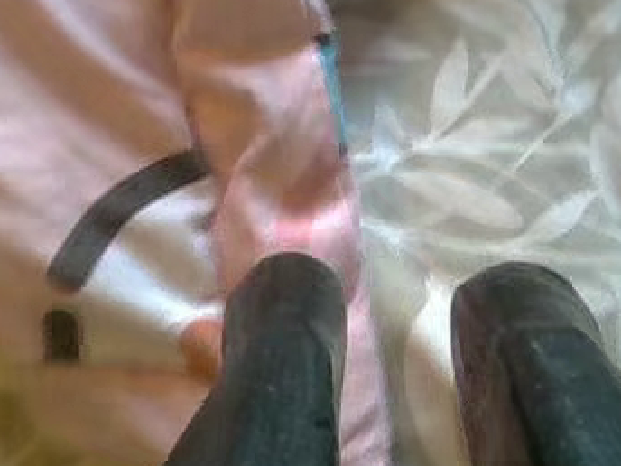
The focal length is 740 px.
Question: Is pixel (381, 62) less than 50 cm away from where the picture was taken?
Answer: Yes

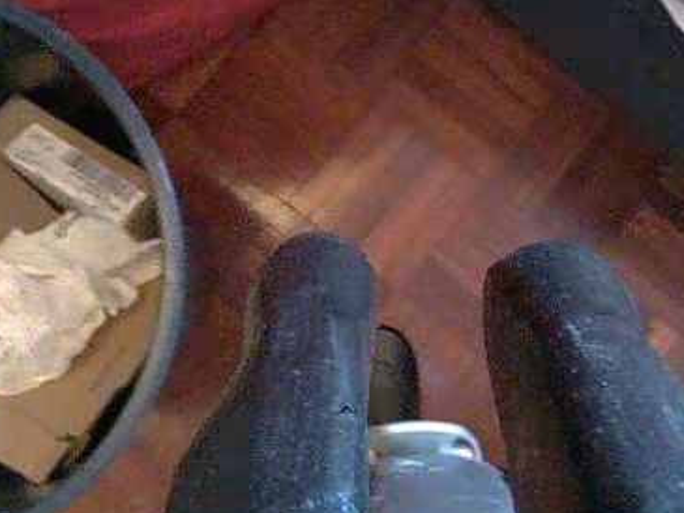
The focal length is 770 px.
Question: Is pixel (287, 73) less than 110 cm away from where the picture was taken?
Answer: Yes

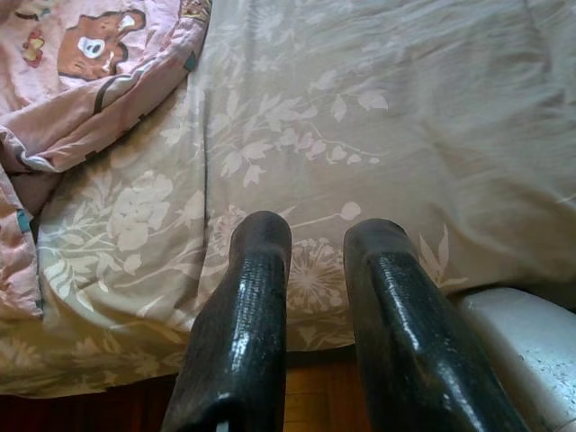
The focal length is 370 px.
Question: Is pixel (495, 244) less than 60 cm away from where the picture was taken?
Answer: Yes

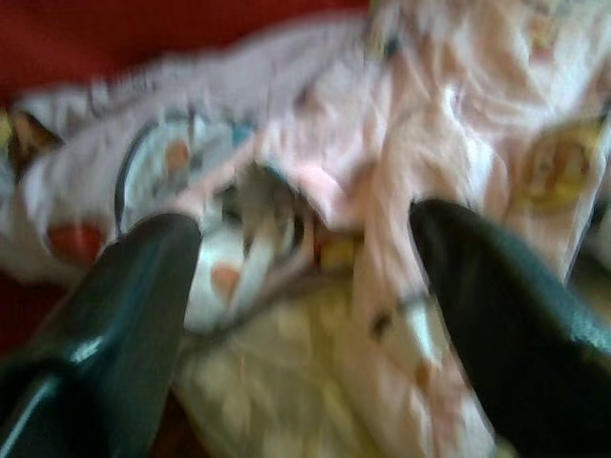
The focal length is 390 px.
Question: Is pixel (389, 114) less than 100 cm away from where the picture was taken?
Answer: Yes

